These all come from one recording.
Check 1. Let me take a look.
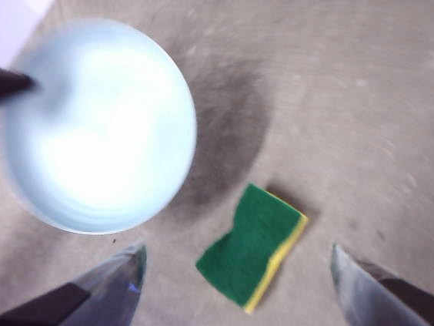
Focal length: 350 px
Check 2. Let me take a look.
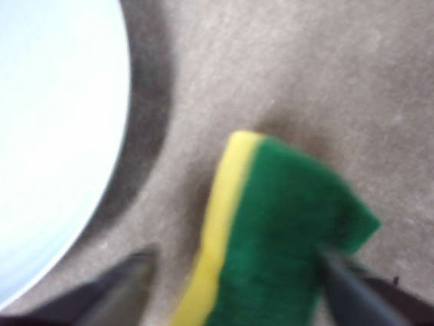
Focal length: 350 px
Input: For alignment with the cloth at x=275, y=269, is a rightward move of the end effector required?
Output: yes
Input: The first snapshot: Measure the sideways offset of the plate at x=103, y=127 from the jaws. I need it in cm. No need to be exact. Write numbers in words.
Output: twelve centimetres left
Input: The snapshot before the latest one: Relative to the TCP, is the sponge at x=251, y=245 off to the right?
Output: yes
